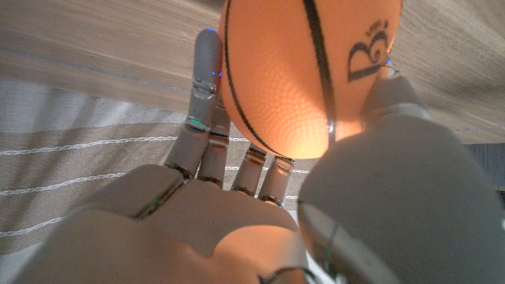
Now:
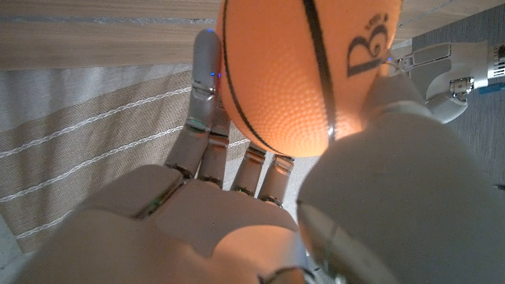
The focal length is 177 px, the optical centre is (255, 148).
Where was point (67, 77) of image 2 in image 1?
[99, 104]
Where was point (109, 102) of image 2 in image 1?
[124, 131]
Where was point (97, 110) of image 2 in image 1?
[111, 136]
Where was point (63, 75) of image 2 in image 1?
[97, 101]
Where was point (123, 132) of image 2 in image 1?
[126, 161]
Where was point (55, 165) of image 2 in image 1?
[52, 174]
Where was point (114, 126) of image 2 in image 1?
[121, 153]
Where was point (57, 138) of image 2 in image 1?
[66, 151]
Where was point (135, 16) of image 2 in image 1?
[172, 85]
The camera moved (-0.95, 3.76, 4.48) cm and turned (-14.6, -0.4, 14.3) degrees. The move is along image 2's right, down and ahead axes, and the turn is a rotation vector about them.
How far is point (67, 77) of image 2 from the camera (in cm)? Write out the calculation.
Match in image 1: (99, 104)
Lens distortion: small, but non-square pixels can throw off triangulation
Depth by eye ≈ 48.7 cm
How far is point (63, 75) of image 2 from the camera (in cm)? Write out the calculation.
Match in image 1: (97, 101)
Lens distortion: small, but non-square pixels can throw off triangulation
Depth by eye ≈ 48.3 cm
